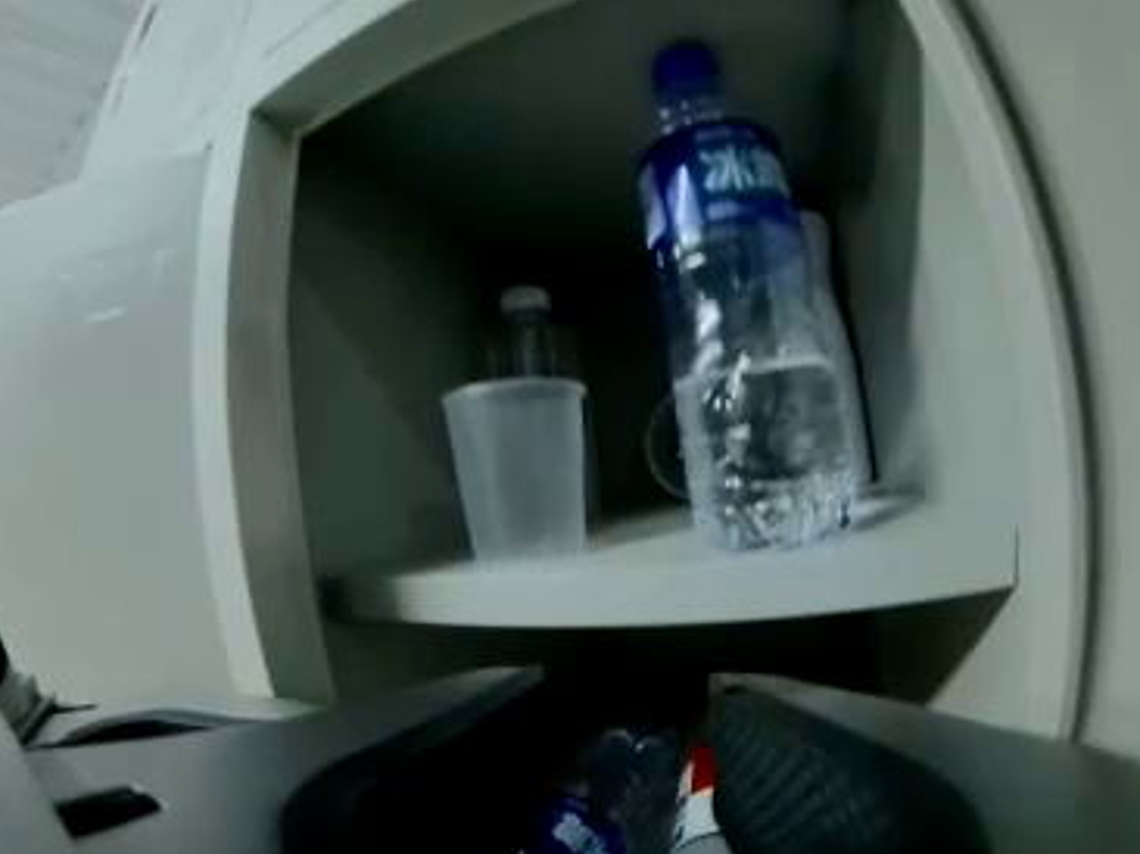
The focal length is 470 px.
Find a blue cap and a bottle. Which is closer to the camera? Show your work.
Blue cap: at (683, 70), depth ≈ 18.8 cm
Bottle: at (761, 419), depth ≈ 16.5 cm
Comparison: 16.5 < 18.8
Answer: bottle
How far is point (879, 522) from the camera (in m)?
0.178
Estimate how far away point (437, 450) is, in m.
0.302
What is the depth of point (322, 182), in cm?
22.0
